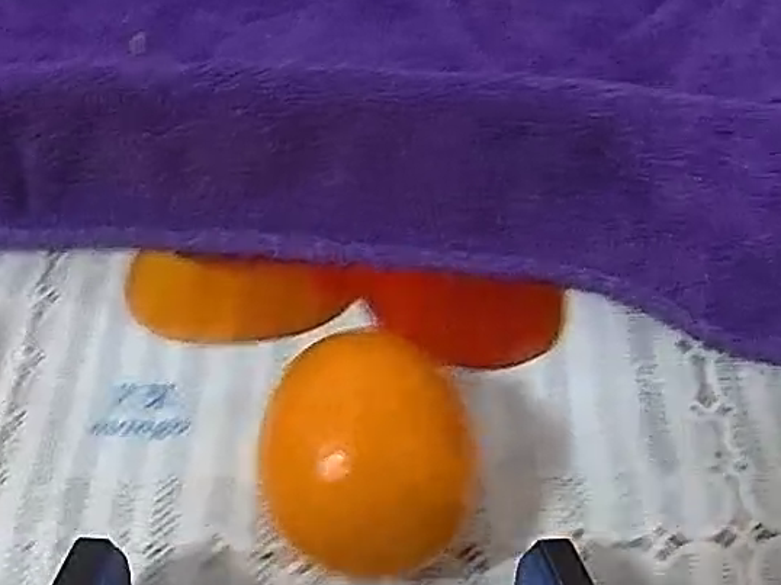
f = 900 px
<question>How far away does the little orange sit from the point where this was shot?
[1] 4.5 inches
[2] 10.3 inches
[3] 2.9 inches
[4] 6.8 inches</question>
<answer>[1]</answer>
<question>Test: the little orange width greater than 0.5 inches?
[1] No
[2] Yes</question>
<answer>[2]</answer>
